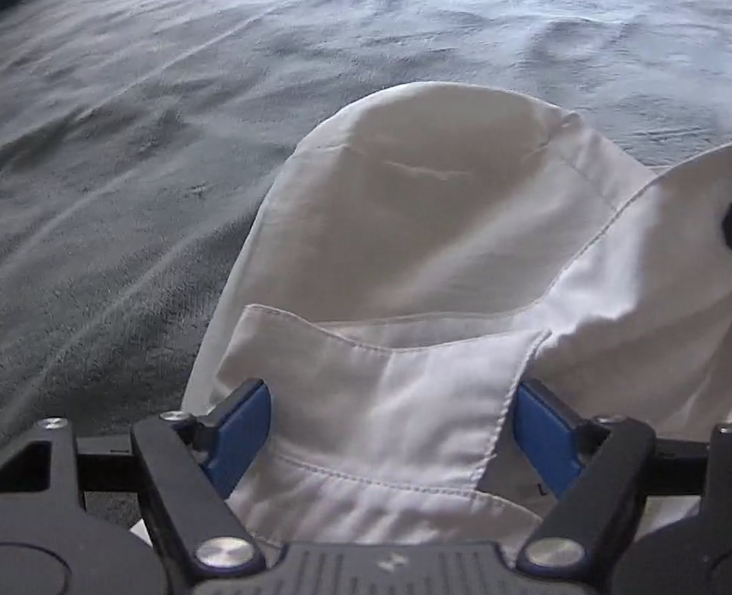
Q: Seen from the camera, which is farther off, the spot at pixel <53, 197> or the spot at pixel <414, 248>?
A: spot at pixel <53, 197>
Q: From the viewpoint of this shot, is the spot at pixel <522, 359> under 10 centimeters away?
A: no
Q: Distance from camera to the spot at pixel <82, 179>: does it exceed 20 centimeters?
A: yes
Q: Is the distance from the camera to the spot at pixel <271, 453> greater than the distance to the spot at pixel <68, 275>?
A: no
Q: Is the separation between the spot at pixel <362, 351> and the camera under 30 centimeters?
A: yes
